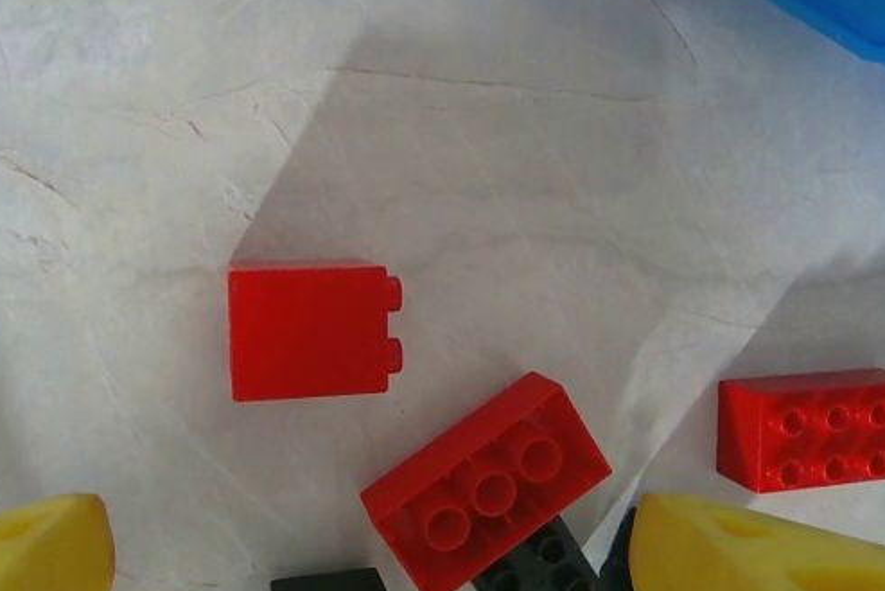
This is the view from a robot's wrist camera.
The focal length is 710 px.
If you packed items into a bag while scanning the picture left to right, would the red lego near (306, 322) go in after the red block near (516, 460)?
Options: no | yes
no

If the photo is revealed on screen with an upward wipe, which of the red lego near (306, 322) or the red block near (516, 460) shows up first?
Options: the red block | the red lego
the red block

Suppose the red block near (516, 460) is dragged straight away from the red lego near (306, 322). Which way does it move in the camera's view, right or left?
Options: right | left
right

